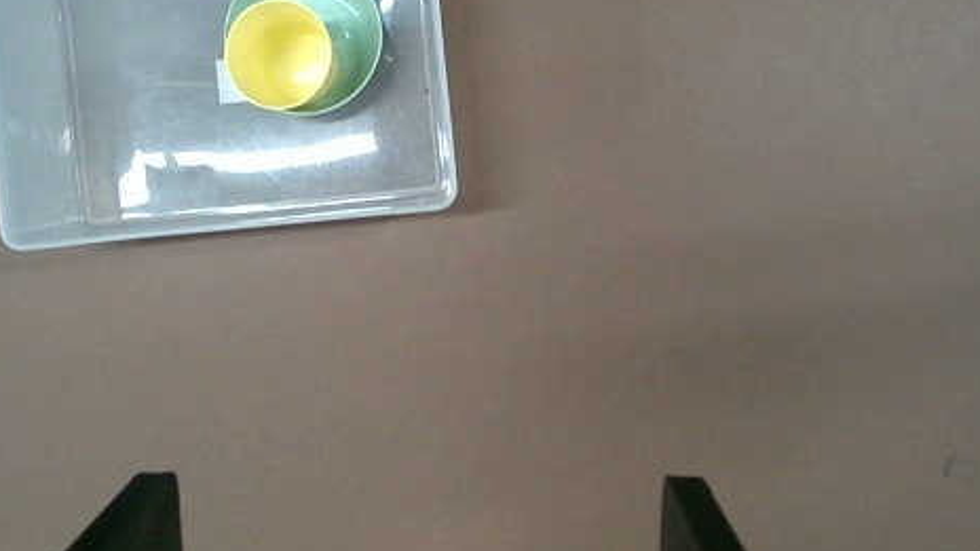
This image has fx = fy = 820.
[request] Give your best guess for how wide the yellow cup at (x=277, y=49) is.
[reply] 8 cm or so.
[request] How far back from the lens is the yellow cup at (x=277, y=49)?
[reply] Estimated at 59 cm.
